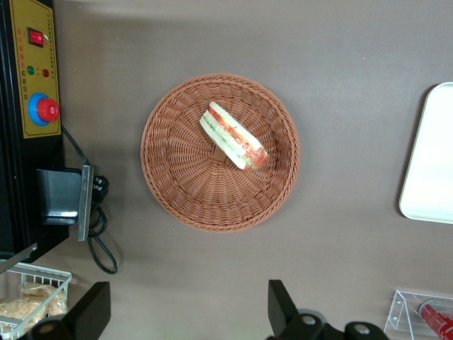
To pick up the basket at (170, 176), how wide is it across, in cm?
About 30 centimetres across.
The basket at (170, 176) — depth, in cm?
Estimated at 56 centimetres.
